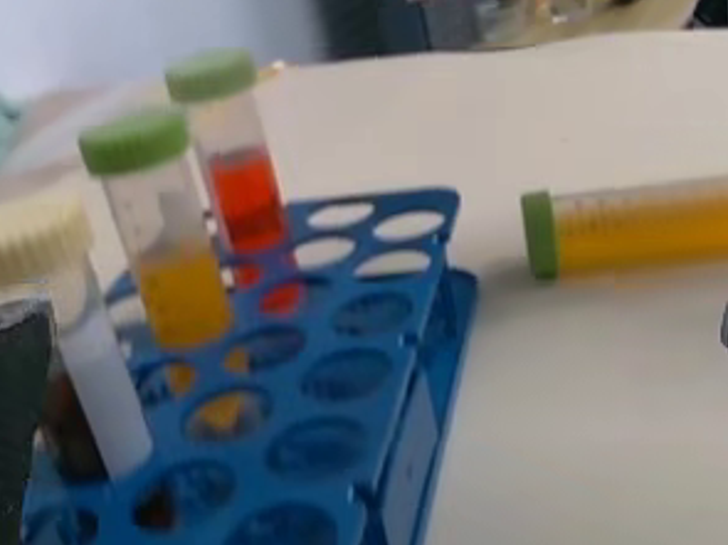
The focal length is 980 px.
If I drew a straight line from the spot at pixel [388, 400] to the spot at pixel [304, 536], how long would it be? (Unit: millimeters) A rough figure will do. Just about 50 mm.
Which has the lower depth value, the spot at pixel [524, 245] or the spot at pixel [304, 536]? The spot at pixel [304, 536] is closer.
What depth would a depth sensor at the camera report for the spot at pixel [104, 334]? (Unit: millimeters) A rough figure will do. I'd say 245 mm.
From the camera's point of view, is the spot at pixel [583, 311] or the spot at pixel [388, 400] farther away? My answer is the spot at pixel [583, 311].
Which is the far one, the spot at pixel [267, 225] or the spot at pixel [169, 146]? That would be the spot at pixel [267, 225].
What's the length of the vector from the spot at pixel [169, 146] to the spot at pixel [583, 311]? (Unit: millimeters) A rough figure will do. About 173 mm apart.
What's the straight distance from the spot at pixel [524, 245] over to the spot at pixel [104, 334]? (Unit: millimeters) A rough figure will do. Looks like 234 mm.
